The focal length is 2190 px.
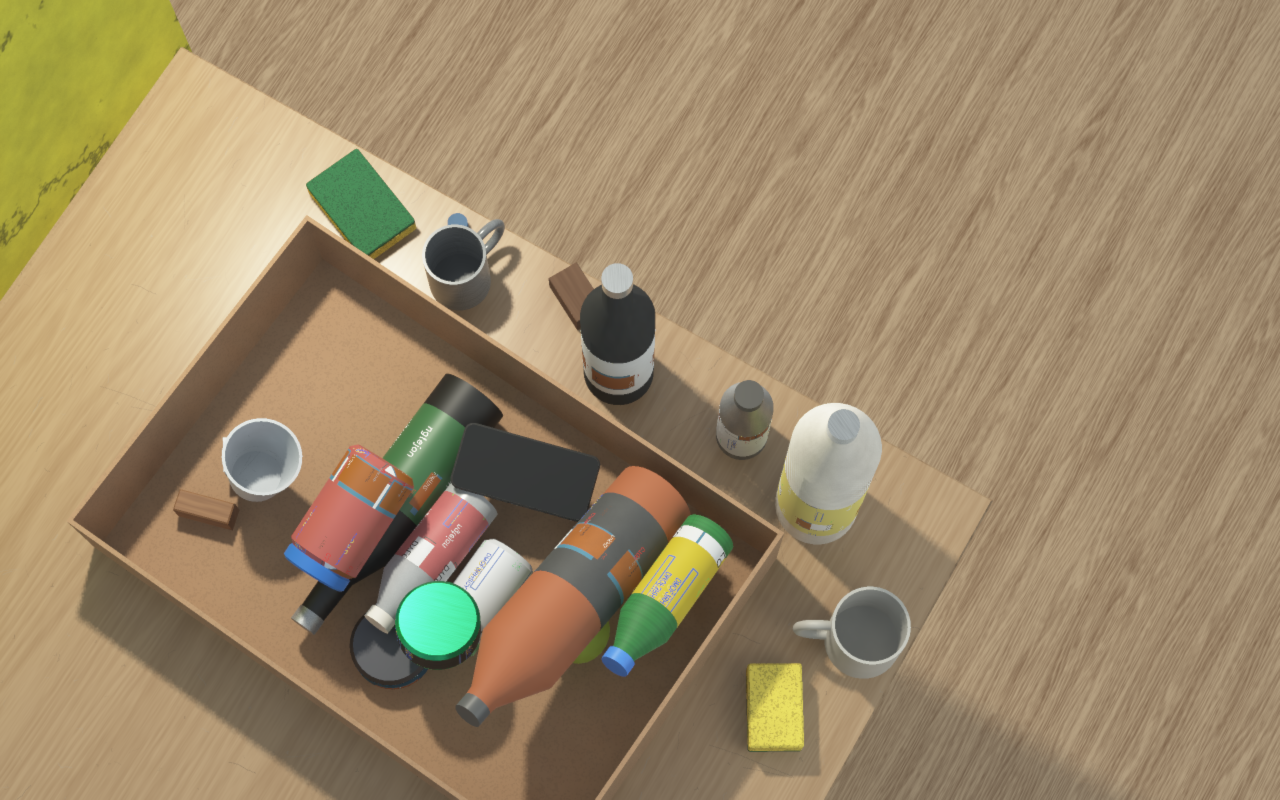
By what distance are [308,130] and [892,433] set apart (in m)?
1.096

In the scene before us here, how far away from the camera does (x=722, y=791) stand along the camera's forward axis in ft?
7.368

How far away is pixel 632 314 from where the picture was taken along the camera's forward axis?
2149 millimetres

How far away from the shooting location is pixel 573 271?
7.789 feet

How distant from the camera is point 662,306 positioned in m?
3.236

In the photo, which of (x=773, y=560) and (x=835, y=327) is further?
(x=835, y=327)

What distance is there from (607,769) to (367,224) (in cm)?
64.5

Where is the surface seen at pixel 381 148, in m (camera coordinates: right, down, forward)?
(-0.390, -0.379, 3.305)

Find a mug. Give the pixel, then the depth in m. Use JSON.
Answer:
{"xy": [862, 632], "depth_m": 2.289}

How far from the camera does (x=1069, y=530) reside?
10.311 ft

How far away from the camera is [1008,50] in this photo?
335.6cm

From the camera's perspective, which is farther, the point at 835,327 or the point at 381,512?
the point at 835,327

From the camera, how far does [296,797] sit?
88.27 inches

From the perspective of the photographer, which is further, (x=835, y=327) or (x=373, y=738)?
(x=835, y=327)

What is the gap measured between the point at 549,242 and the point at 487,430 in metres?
1.042

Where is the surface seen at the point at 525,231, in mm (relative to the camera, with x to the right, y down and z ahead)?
(-171, -251, 3268)

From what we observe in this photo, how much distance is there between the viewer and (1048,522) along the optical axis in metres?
3.146

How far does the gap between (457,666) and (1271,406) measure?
57.73 inches
